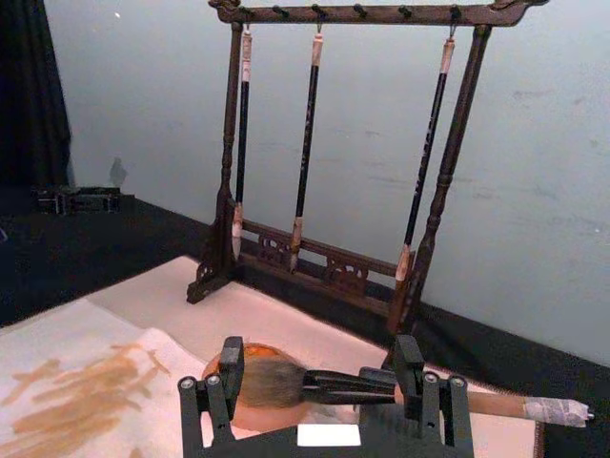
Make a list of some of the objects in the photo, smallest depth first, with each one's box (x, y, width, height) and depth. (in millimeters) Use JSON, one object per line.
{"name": "orange bowl", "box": [202, 343, 109, 89], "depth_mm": 301}
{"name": "wooden brush rack", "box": [188, 0, 360, 334], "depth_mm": 550}
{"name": "black curtain", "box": [0, 0, 71, 186], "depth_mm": 886}

